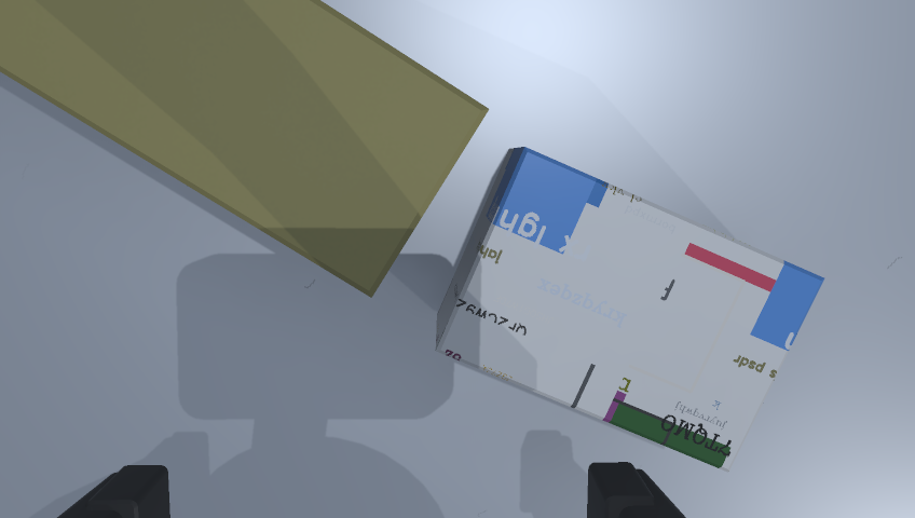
In the camera picture, the vertical way to aim at the block @ (x=257, y=112) is up.
The arm's lateral step to align the jaws with the block @ (x=257, y=112) is 2.0 centimeters to the left.
In the gripper's frame, the box @ (x=622, y=308) sits relative to its pointing line, up or down, at 3.4 centimeters up.
Looking down the gripper's axis, the fingertips are behind the box @ (x=622, y=308) by 1.6 centimeters.
